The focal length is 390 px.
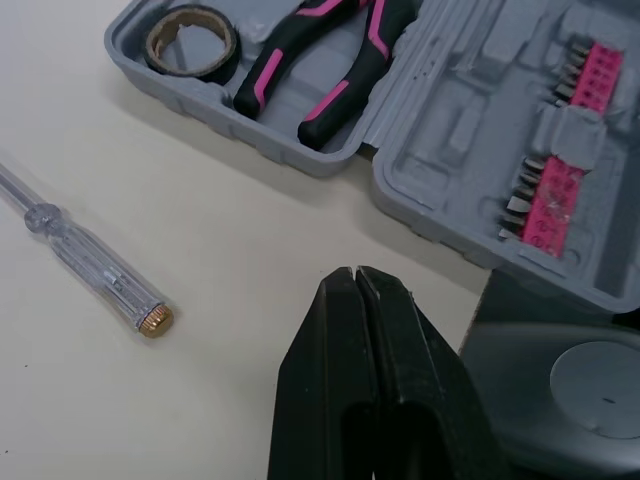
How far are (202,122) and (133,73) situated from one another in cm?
3.4

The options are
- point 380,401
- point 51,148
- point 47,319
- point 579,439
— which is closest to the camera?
point 380,401

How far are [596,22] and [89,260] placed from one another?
27.0 cm

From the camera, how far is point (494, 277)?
16.7 centimetres

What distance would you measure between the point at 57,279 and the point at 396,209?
5.39 inches

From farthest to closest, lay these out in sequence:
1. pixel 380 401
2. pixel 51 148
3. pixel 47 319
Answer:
pixel 51 148 → pixel 47 319 → pixel 380 401

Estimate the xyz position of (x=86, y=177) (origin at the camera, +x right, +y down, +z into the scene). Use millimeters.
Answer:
(-100, -27, 166)

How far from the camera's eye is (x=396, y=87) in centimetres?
17.7

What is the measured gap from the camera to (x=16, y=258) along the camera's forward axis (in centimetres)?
15.3

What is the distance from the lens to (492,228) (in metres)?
0.17

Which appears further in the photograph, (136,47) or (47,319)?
(136,47)

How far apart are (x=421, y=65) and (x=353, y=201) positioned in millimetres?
71

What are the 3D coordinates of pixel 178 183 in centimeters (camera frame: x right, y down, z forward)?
(-6.2, -2.5, 17.0)

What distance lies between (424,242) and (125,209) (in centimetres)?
12.9

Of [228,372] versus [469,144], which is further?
[469,144]

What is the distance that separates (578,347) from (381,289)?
234mm

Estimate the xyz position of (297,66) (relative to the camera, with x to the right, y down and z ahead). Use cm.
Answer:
(-1.1, -8.3, 18.5)

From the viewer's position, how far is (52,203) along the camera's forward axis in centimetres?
16.1

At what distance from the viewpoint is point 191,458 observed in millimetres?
140

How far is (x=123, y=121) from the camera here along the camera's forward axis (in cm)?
17.5

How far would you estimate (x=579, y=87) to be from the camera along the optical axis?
0.19 metres

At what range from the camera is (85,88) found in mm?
177

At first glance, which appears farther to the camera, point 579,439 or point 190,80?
point 579,439
